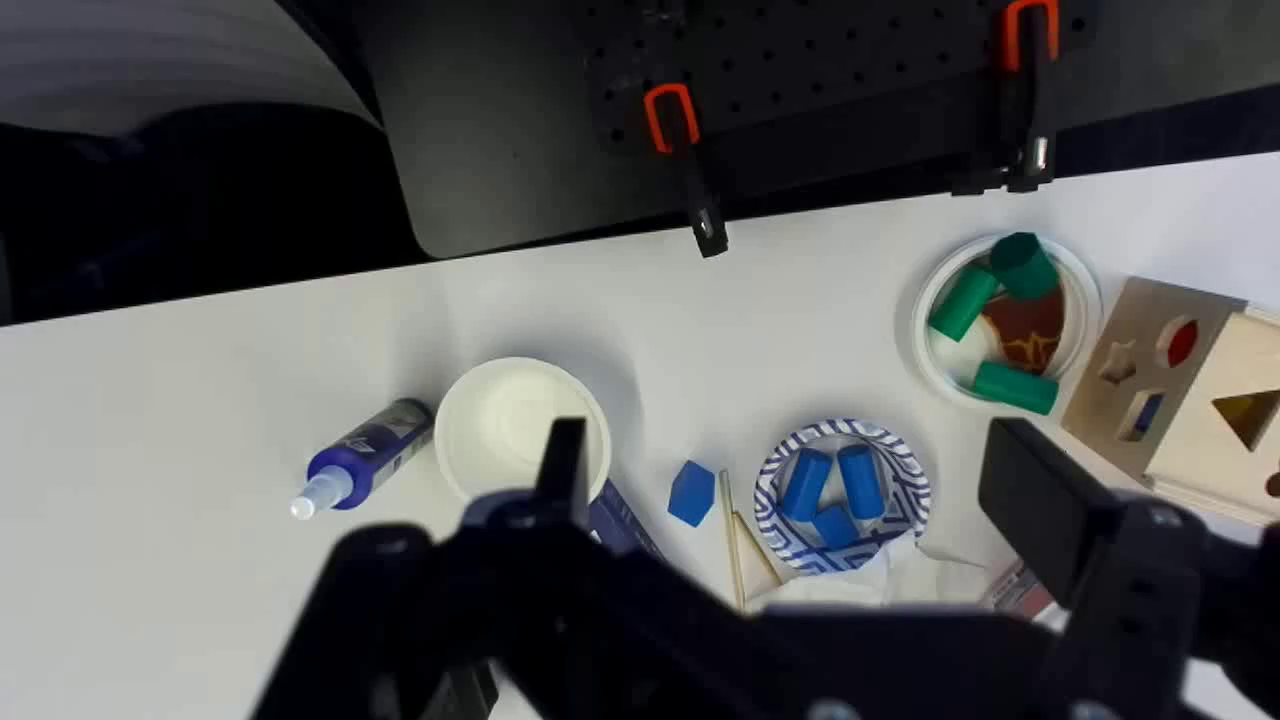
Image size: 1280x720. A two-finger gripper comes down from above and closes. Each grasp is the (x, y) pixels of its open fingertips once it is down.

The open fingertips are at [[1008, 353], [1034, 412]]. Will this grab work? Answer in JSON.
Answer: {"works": false, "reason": "blocked"}

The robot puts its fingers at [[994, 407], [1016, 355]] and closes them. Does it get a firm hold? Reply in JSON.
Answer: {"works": true}

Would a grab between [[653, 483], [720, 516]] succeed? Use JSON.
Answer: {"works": true}

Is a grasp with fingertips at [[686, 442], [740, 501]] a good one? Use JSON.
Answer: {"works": false, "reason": "slips"}

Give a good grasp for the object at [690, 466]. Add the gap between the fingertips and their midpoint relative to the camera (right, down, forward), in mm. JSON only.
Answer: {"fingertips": [[665, 474], [718, 505]], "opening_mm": 56, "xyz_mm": [42, 115, 664]}

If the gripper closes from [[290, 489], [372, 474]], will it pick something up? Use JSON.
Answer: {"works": true}

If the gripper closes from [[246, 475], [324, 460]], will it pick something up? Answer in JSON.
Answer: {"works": false, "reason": "finger_hits_object"}

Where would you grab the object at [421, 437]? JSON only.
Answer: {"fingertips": [[312, 448], [352, 517]]}

